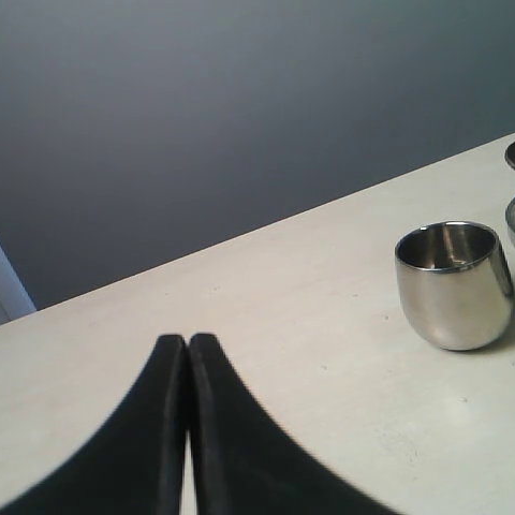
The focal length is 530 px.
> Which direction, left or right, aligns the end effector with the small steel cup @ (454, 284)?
Going by the photo, right.
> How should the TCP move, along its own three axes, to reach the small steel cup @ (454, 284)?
Move the gripper 0.190 m to the right, 0.092 m down and 0.235 m forward.
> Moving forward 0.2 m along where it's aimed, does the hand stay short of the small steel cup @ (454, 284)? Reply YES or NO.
YES
